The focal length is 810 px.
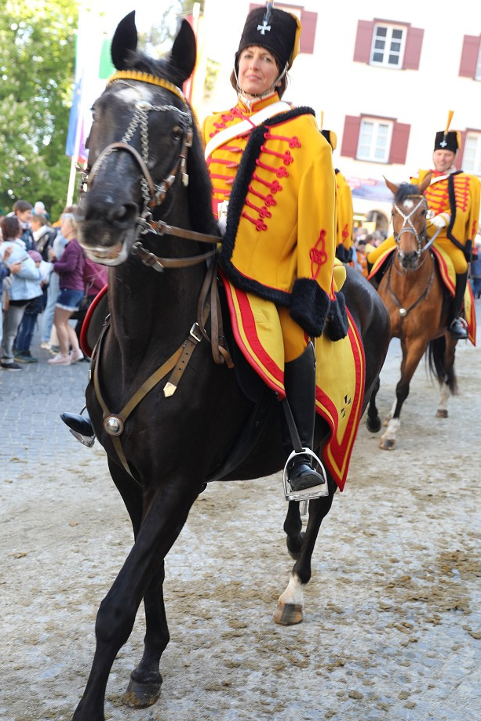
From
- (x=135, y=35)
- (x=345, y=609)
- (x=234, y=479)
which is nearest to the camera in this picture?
(x=135, y=35)

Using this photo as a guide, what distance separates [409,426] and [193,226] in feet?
21.4

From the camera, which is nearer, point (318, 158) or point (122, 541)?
point (318, 158)

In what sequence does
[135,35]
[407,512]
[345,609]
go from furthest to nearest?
[407,512], [345,609], [135,35]

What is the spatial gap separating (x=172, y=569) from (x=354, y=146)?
2634 cm

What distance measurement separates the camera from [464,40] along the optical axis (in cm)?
2929

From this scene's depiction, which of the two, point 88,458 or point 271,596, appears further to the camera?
point 88,458

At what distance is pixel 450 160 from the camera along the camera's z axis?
365 inches

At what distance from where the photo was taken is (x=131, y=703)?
3.46 meters

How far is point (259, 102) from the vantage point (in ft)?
11.8

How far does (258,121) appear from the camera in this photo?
138 inches

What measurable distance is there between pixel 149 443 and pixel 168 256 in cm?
70

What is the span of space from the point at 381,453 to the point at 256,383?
4867mm

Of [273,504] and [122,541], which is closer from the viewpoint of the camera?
[122,541]

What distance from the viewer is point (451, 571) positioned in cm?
509

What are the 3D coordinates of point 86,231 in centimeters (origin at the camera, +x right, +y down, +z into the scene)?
(-45, -38, 240)

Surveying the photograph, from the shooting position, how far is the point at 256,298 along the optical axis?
3.35m

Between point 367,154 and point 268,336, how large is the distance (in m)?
27.7

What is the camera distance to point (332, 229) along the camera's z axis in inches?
138

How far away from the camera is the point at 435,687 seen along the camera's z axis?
148 inches

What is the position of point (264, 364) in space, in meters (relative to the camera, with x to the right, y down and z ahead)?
(0.10, 0.02, 3.22)

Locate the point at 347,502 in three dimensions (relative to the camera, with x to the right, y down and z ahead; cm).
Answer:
(84, 111, 633)

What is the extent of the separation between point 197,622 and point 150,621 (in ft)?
2.19
